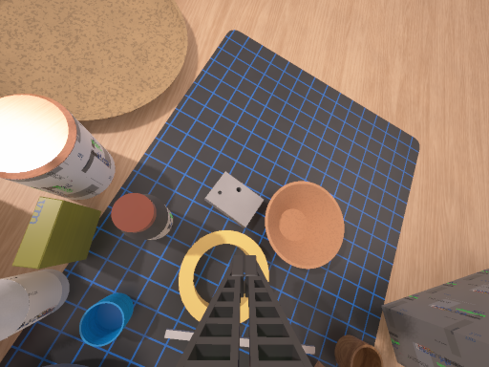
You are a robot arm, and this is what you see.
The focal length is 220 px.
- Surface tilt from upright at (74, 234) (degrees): 0
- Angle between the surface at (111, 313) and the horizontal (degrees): 0
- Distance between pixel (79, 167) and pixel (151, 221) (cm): 9.6
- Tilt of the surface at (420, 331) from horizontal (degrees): 90
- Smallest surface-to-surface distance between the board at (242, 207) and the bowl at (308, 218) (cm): 1.7
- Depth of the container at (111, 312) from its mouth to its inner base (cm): 3.6
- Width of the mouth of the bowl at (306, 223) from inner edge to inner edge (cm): 10.3
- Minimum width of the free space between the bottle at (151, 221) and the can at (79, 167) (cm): 5.2
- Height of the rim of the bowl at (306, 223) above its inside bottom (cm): 3.7
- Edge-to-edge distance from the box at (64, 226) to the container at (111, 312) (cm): 4.8
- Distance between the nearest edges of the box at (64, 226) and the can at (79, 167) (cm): 1.0
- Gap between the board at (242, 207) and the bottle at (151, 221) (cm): 4.5
